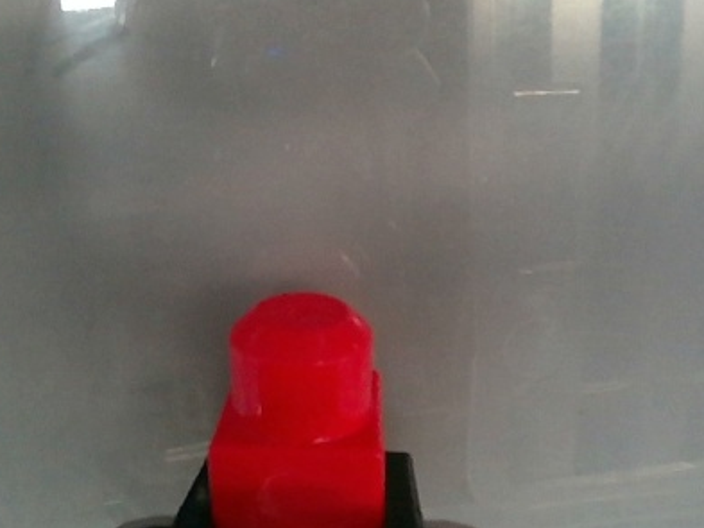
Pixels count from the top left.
### Estimate the distance that separates the box floor at pixel (581, 269) and the surface at (613, 81).
A) 11 centimetres
B) 7 centimetres
C) 4 centimetres
C)

### Estimate the distance that separates the surface at (652, 63) and the surface at (443, 119).
A) 38 centimetres
B) 9 centimetres
C) 18 centimetres
D) 4 centimetres
D)

### Estimate the distance that separates the surface at (99, 178) and the surface at (566, 471).
A) 19 centimetres
B) 28 centimetres
C) 8 centimetres
D) 13 centimetres
D)

### Estimate the distance that separates the surface at (595, 428) and the surface at (434, 181).
A) 24 centimetres
B) 13 centimetres
C) 7 centimetres
C)

### Distance of the box floor at pixel (581, 269) from the lens?
A) 15 centimetres
B) 3 centimetres
C) 7 centimetres
D) 2 centimetres
A)

### How far off is the surface at (595, 428) from whoever took this picture?
A) 30 centimetres
B) 16 centimetres
B)

